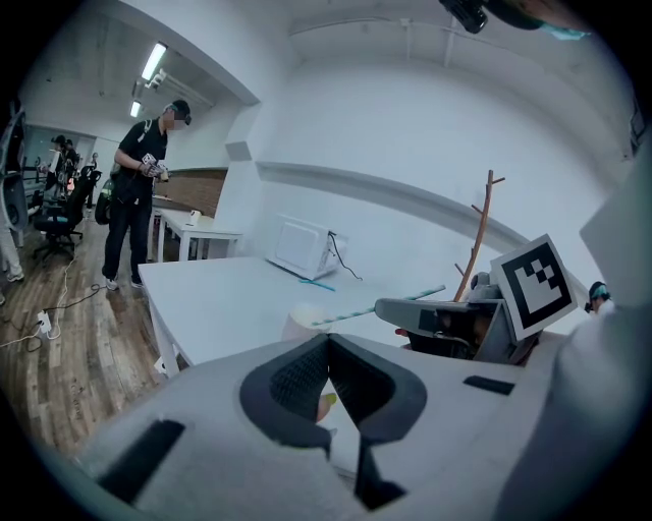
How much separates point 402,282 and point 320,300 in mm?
804

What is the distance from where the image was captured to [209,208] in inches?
75.19

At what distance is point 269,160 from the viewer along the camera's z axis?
1268 mm

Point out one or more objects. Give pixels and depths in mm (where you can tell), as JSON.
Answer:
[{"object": "straw", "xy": [354, 314]}, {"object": "cup", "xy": [302, 324], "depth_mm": 235}]

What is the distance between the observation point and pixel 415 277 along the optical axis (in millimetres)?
1052

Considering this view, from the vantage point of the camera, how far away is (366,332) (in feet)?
1.402

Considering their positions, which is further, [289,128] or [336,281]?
[289,128]

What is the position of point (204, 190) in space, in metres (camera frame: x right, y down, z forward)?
(-1.952, -1.106, 1.952)

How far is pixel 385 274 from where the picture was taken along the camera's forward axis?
3.695ft

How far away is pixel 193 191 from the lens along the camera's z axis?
207.9 centimetres

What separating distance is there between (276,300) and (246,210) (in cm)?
138.0

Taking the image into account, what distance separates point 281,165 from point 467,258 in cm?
175.1

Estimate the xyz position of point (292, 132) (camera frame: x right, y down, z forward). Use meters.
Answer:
(-0.314, -1.189, 1.177)

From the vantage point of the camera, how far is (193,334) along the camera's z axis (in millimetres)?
212

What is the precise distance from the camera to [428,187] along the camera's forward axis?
34.13 inches

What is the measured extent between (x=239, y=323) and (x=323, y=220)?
1.098 m

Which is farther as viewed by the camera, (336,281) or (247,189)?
(247,189)

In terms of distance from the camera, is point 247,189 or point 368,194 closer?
point 368,194
